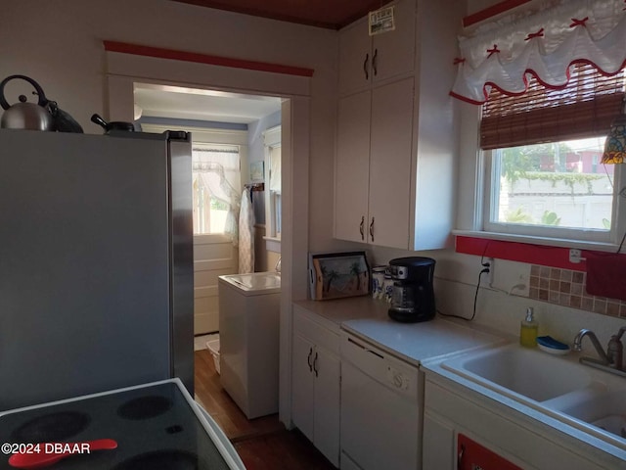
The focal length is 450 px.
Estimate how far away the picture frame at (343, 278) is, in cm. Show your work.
Edge pixels: (309, 275), (370, 275)
Physical size: about 36.8 cm
Apparent size = 370 - 309 = 61 px
Depth = focal length * physical size / apparent size = 450 * 36.8 / 61 = 271.5 cm
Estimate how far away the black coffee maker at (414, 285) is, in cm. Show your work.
Edge pixels: (411, 256), (411, 322)
Physical size: about 31.4 cm
Apparent size = 322 - 256 = 66 px
Depth = focal length * physical size / apparent size = 450 * 31.4 / 66 = 214.1 cm
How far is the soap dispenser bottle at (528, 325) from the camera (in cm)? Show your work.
Edge pixels: (529, 306), (528, 348)
Physical size: about 16.6 cm
Apparent size = sqrt((529 - 528)^2 + (348 - 306)^2) = 42 px
Depth = focal length * physical size / apparent size = 450 * 16.6 / 42 = 177.9 cm
